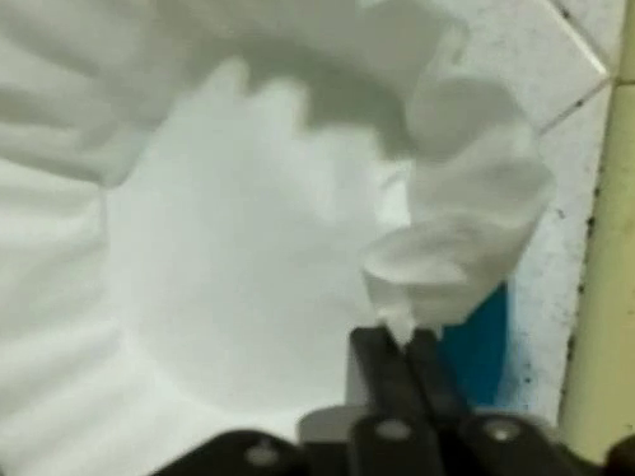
Between the liner at (225, 255) and the point at (457, 295), the nearer to the camera turns out to be the point at (457, 295).
The depth of the bowl at (477, 350) is 227 mm.
The point at (122, 120) appears at a camera distance of 198 mm.
